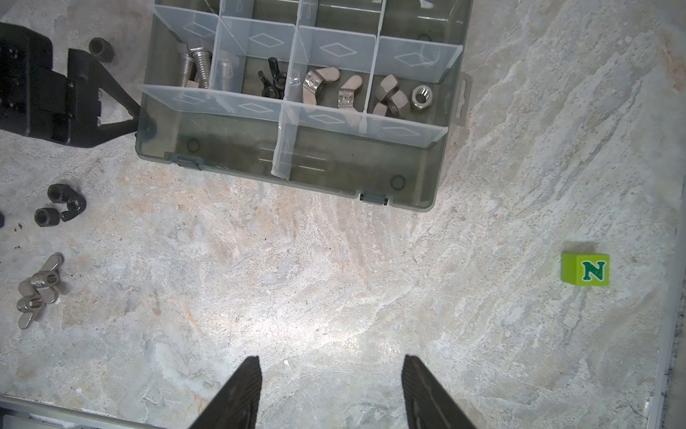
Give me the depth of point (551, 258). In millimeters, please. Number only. 269
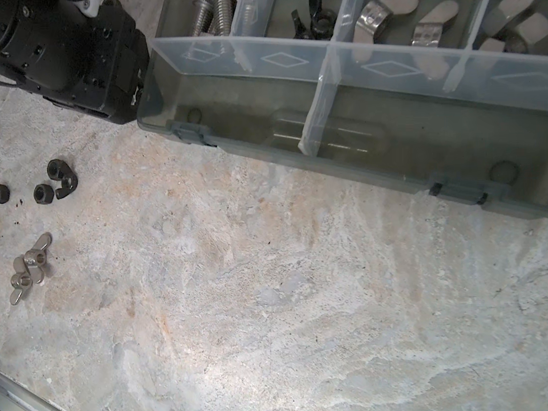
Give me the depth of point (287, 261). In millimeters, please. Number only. 285
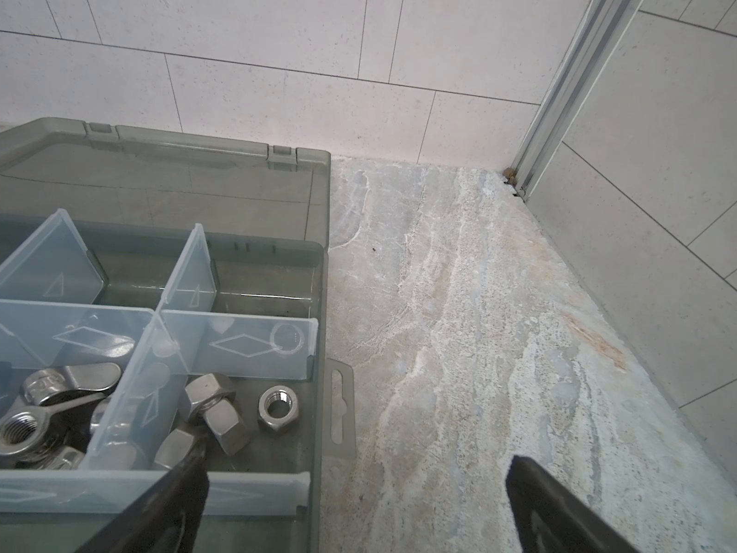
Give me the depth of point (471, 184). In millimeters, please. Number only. 404
